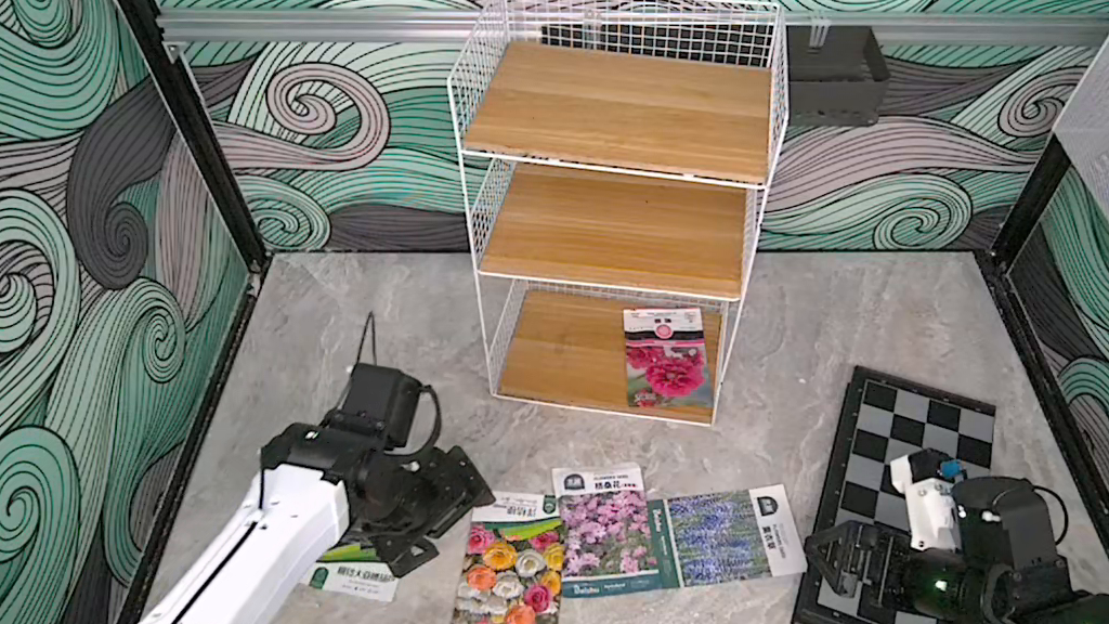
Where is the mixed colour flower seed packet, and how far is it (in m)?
(509, 584), 0.895 m
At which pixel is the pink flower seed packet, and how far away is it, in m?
(616, 540), 0.931 m
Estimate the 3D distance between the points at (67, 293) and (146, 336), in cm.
15.5
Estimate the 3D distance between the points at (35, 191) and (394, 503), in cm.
50.0
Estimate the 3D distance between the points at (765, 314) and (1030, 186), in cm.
43.8
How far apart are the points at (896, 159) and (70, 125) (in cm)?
105.1
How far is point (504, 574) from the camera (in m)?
0.905
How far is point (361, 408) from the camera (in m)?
0.669
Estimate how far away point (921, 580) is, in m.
0.675
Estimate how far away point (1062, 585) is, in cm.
59.4
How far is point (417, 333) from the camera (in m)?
1.134
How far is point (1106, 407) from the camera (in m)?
1.042
